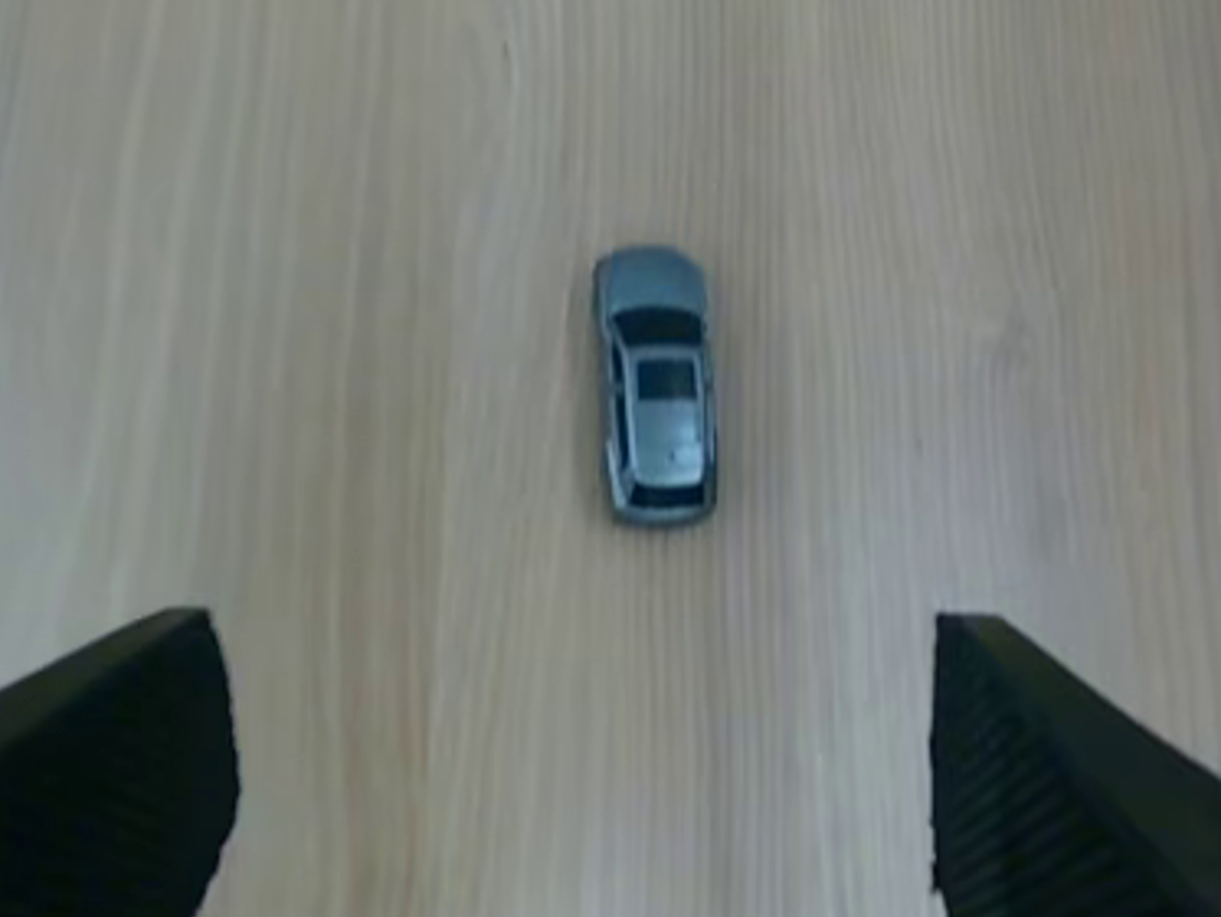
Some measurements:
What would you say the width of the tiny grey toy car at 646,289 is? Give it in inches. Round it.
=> 1 inch
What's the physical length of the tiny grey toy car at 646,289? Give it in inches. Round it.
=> 3 inches
